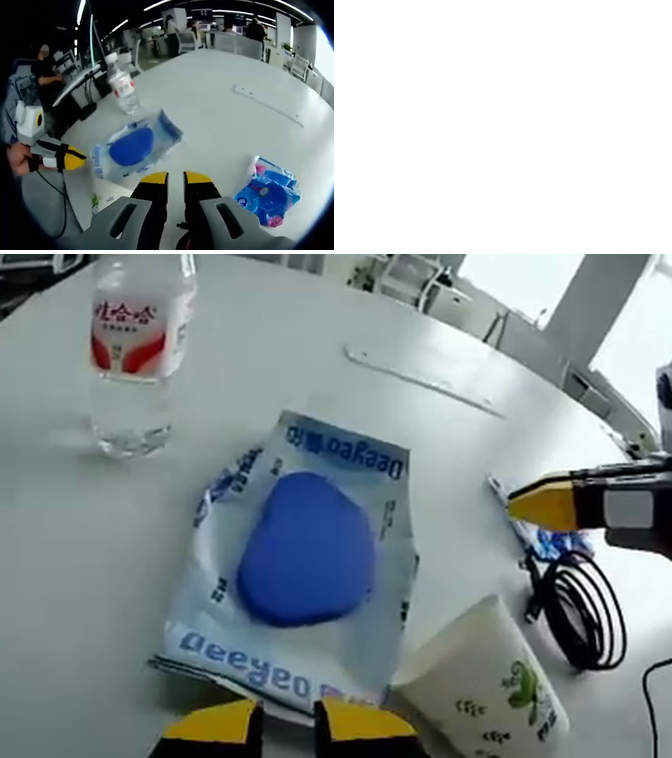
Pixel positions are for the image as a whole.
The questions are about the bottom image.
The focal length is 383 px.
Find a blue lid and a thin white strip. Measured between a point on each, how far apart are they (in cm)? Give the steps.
Blue lid: at (306, 558), depth ~ 20.4 cm
Thin white strip: at (423, 373), depth ~ 51.3 cm
Difference in the image plane ~ 31.8 cm
Depth difference = 51.3 - 20.4 = 30.9 cm
Total distance = sqrt(difference in the image plane**2 + depth difference**2) = sqrt(31.8**2 + 30.9**2) = 44.3 cm
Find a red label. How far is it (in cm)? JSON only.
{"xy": [139, 331], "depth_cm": 16.0}
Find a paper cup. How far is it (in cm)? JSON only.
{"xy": [486, 690], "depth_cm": 13.4}
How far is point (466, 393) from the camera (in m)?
0.53
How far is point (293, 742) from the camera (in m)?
0.15
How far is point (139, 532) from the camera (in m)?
0.20
